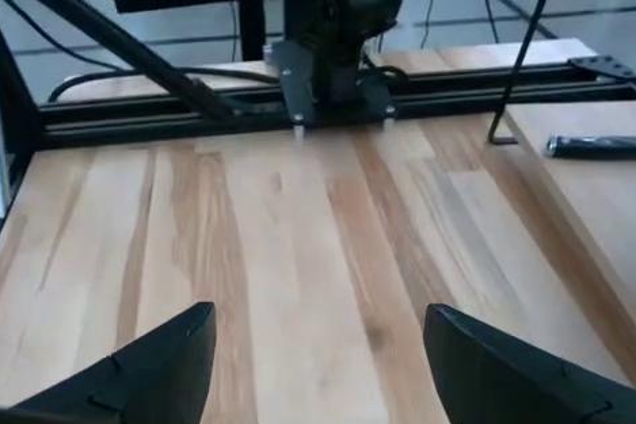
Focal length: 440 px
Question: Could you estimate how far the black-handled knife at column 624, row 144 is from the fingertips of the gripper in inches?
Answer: 17.2

